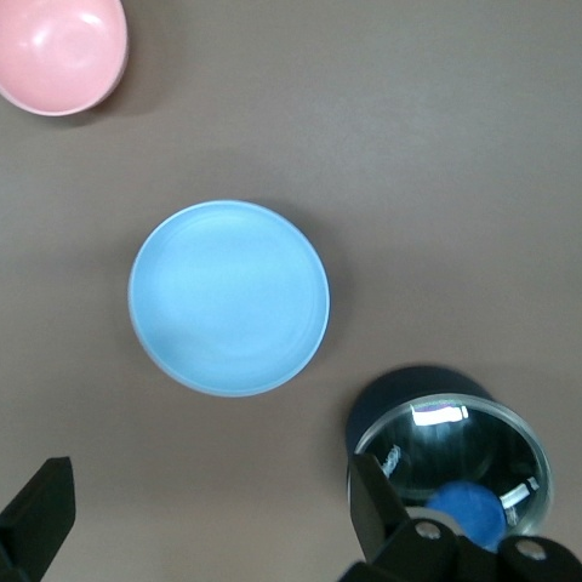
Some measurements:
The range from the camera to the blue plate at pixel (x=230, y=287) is 47.9 cm.
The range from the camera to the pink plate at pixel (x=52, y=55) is 44.4 cm.
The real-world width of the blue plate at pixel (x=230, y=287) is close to 19.7 cm.
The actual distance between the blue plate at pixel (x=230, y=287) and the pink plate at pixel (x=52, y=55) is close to 28.1 cm.
